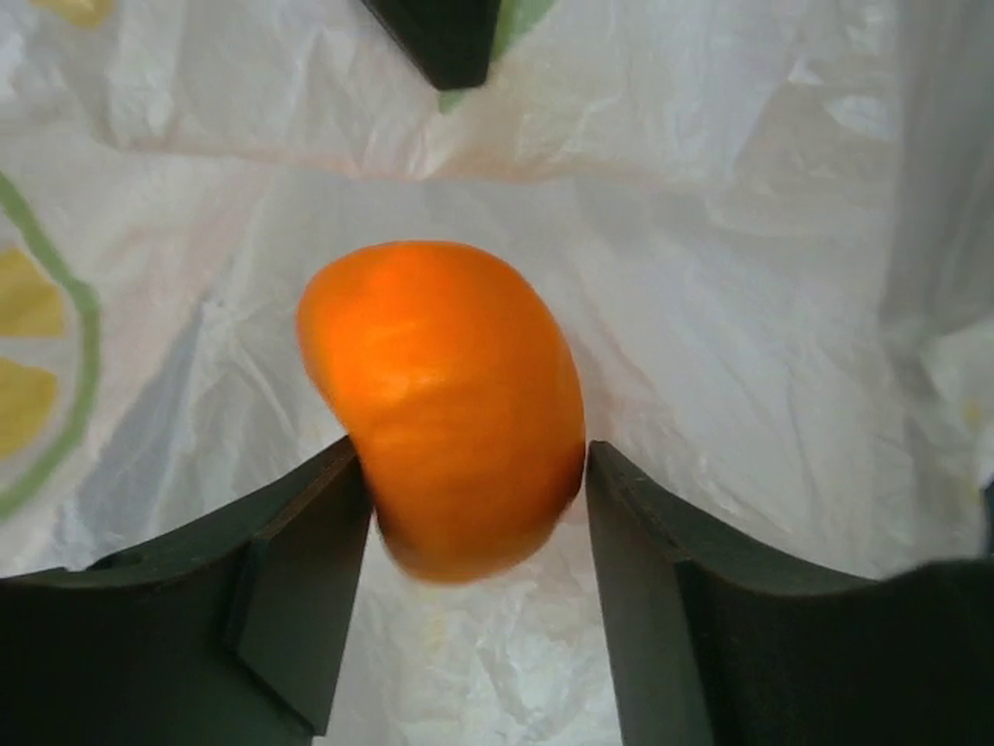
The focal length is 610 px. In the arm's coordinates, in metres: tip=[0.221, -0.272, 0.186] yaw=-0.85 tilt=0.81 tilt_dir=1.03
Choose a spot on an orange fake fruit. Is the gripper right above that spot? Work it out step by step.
Orange fake fruit: at (443, 404)
Going straight down, the gripper lands at: (475, 457)
Gap right in the picture ≈ 0.002 m
Gap up in the picture ≈ 0.017 m
Picture right, in the arm's axes = (cos(yaw), sin(yaw)) = (cos(-0.85), sin(-0.85)) = (0.660, -0.751)
Picture up, in the arm's axes = (-sin(yaw), cos(yaw)) = (0.751, 0.660)
Move = gap right × picture right + gap up × picture up = 0.002 × (0.660, -0.751) + 0.017 × (0.751, 0.660) = (0.014, 0.010) m
New position = tip + move = (0.221, -0.272) + (0.014, 0.010) = (0.235, -0.262) m
Length of the move = √(0.014² + 0.010²) = 0.017 m
Lined up (within 0.02 m)? 0.017 < 0.02, so yes
